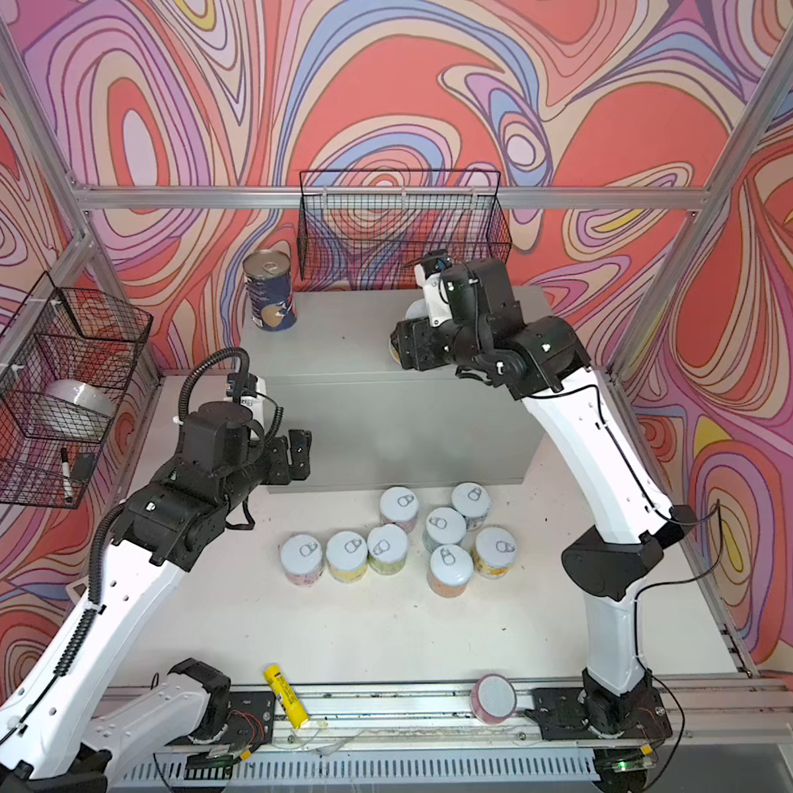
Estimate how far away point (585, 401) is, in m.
0.488
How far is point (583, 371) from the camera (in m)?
0.496
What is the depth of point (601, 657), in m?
0.635
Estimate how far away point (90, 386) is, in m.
0.750
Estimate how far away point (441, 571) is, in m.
0.853
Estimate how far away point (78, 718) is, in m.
0.395
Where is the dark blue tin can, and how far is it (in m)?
(267, 272), 0.734 m
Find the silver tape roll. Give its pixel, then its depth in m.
(78, 408), 0.714 m
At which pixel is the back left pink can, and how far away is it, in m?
(399, 505), 0.929 m
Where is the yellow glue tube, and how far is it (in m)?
(297, 715), 0.739 m
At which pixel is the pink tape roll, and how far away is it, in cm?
(493, 697), 72.8 cm
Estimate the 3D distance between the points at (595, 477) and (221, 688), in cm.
56.0
